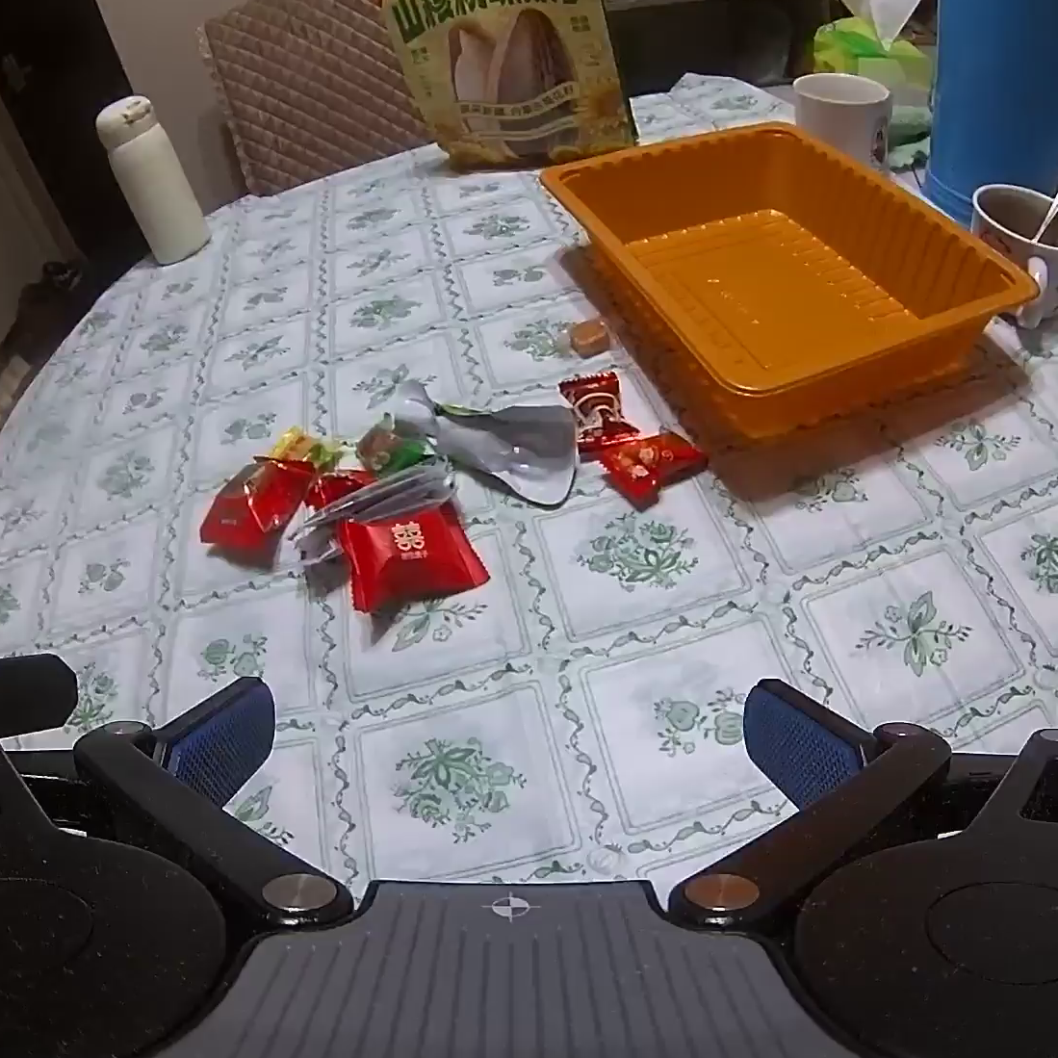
Question: Which has the larger distance to the camera, the red packet at (417,556) or the sunflower seed bag? Reply in plain English.
Answer: Between the red packet at (417,556) and the sunflower seed bag, the greater distance from the camera belongs to the sunflower seed bag.

Question: What's the spatial distance between the red packet at (417,556) and the white mug at (845,109)? Report lengths in centimetres. Reply in plain English.
Answer: Between the red packet at (417,556) and the white mug at (845,109), the distance is 47.4 cm.

Question: gripper aperture needed for the red packet at (417,556)? Report lengths in centimetres. Reply in plain English.
Answer: The width across the red packet at (417,556) works out to 4.0 cm.

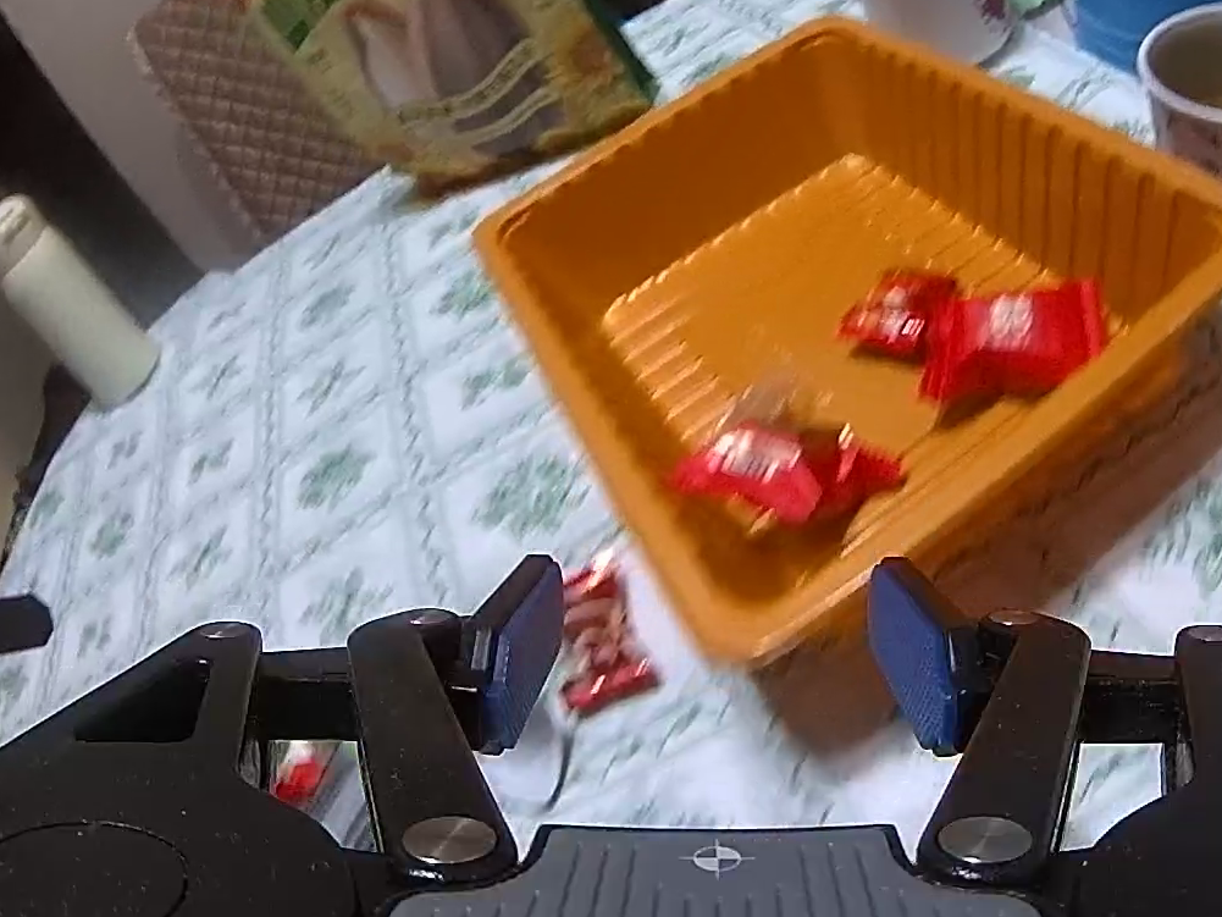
Question: Which has the larger distance to the camera, the orange tray or the small red candy at (890,325)? Reply in plain English.
Answer: Between the orange tray and the small red candy at (890,325), the greater distance from the camera belongs to the orange tray.

Question: What's the spatial distance between the orange tray at (694,259) and the small red candy at (890,325)? Report lengths in centimetres. Reply in plain English.
Answer: Between the orange tray at (694,259) and the small red candy at (890,325), the distance is 13.1 cm.

Question: gripper aperture needed for the red-wrapped candy at (1019,342)? Report lengths in centimetres. Reply in plain English.
Answer: The width across the red-wrapped candy at (1019,342) works out to 3.5 cm.

